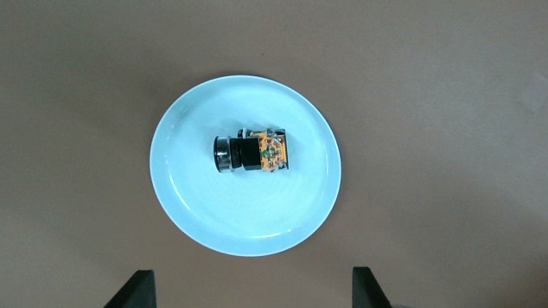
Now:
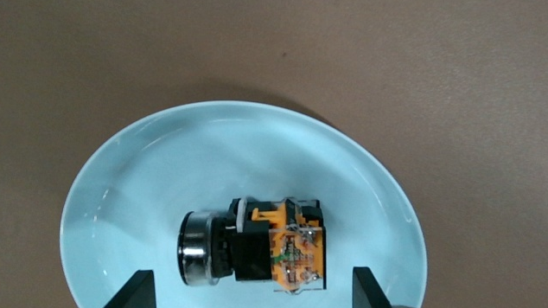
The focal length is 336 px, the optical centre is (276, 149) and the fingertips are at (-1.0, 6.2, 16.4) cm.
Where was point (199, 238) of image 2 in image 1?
[224, 148]
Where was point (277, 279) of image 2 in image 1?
[264, 165]
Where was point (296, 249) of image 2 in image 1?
[272, 147]
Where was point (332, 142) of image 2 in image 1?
[289, 96]
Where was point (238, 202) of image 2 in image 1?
[242, 130]
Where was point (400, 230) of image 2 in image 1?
[325, 140]
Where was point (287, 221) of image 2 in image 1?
[267, 135]
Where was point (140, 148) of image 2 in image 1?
[192, 104]
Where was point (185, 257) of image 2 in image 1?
[218, 156]
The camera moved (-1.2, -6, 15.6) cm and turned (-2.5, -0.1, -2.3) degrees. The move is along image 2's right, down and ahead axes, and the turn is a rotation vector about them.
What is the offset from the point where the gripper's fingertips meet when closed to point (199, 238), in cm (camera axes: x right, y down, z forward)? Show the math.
In image 1: (224, 148)
Lens distortion: small
With the camera's turn undone = (224, 148) rotated by (2.5, 0.1, 2.3) degrees = (225, 131)
Parallax in y = 131 - 238 = -107 px
Pixels from centre = 131 - 149 = -18 px
Depth = (focal length * move down - pixels from centre * move ahead) / parallax = (336 * (-6) - (-18) * 15.6) / (-107) = (-2016 - (-280.8)) / (-107) = -1735.2 / (-107) = 16.2 cm
Right of the camera = (x - centre x) * depth / focal length = (199 - 276) * 16.2 / 336 = -3.7 cm
Down from the camera = (y - centre y) * depth / focal length = (238 - 149) * 16.2 / 336 = 4.3 cm
Offset = (right, down, depth) - fingertips = (-3.7, 4.3, 16.2) - (-1.0, 6.2, 16.4) = (-2.7, -1.9, -0.2) cm
Between the fingers? no
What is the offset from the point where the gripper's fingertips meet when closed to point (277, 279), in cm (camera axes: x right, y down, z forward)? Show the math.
In image 1: (264, 165)
Lens distortion: small
With the camera's turn undone = (264, 165) rotated by (2.5, 0.1, 2.3) degrees = (264, 150)
Parallax in y = 150 - 279 = -129 px
Pixels from centre = 150 - 149 = 1 px
Depth = (focal length * move down - pixels from centre * move ahead) / parallax = (336 * (-6) - 1 * 15.6) / (-129) = (-2016 - 15.6) / (-129) = -2031.6 / (-129) = 15.7 cm
Right of the camera = (x - centre x) * depth / focal length = (277 - 276) * 15.7 / 336 = 0.0 cm
Down from the camera = (y - centre y) * depth / focal length = (279 - 149) * 15.7 / 336 = 6.1 cm
Offset = (right, down, depth) - fingertips = (0.0, 6.1, 15.7) - (-1.0, 6.2, 16.4) = (1.0, -0.1, -0.7) cm
Between the fingers? yes
